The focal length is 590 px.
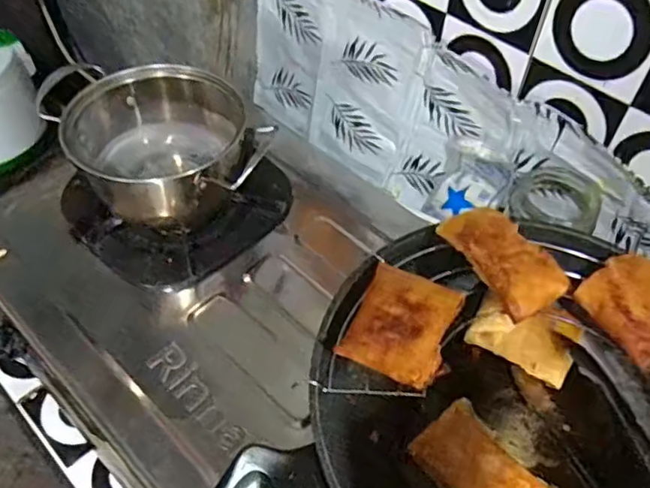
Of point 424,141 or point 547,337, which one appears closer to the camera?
point 547,337

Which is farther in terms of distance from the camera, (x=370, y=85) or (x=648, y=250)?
(x=370, y=85)

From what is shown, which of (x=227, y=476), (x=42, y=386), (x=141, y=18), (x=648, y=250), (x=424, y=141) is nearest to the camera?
(x=227, y=476)

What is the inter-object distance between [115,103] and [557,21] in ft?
1.402

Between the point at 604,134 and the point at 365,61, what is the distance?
0.295m

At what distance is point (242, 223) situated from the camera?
644mm

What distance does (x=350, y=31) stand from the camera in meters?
0.702

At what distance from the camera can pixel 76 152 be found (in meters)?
0.582

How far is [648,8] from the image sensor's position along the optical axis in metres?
0.456

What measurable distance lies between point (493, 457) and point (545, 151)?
30.1cm

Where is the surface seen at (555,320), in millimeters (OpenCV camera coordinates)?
(195, 65, 503)

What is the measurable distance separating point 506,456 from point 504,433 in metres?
0.034

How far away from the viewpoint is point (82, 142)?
23.30 inches

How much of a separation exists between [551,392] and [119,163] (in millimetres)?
486

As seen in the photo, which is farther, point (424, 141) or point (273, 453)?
point (424, 141)

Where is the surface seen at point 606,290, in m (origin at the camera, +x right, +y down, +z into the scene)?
(0.204, 0.034, 0.430)

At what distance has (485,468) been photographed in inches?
16.93

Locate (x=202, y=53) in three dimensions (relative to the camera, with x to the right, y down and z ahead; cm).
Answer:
(-20.8, -32.3, 100.8)

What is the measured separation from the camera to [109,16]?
3.981 ft

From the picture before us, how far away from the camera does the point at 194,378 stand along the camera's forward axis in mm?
532

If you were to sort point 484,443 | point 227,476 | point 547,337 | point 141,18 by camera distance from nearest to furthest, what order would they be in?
point 227,476 < point 484,443 < point 547,337 < point 141,18

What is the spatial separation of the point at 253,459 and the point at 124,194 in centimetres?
33.9

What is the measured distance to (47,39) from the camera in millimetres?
1364
